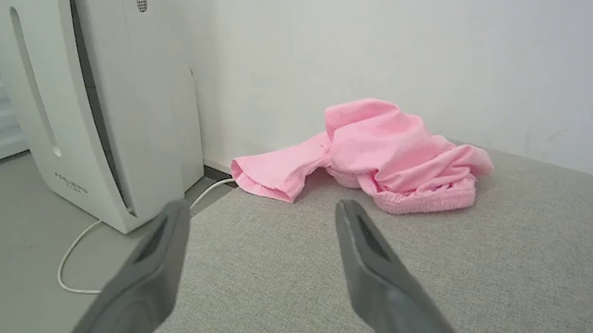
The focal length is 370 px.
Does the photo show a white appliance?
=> yes
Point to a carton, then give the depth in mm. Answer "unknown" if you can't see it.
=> unknown
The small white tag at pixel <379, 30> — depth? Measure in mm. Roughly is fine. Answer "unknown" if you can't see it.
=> unknown
